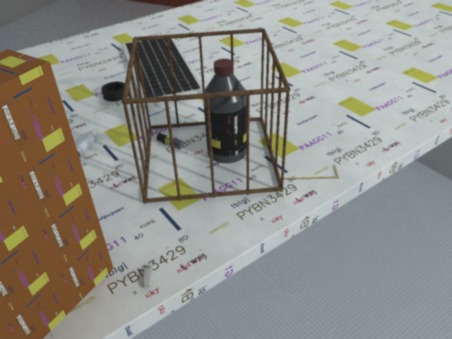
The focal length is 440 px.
foreground pick, the point at (84,190) vs the hex key at (315,177): point at (84,190)
measured distance the bottle at (226,115) to the point at (320,306) (centimetres): 106.7
the battery at (167,141) distance from lens (centimetres): 75.7
farther from camera (the point at (320,306) vs the marker at (87,141)): point at (320,306)
Euclidean the hex key at (315,177)–the battery at (167,141) (centimetres): 26.1
the point at (170,91) camera depth (centimetres): 87.8
the bottle at (226,115) depth from viewpoint (centimetres): 66.1
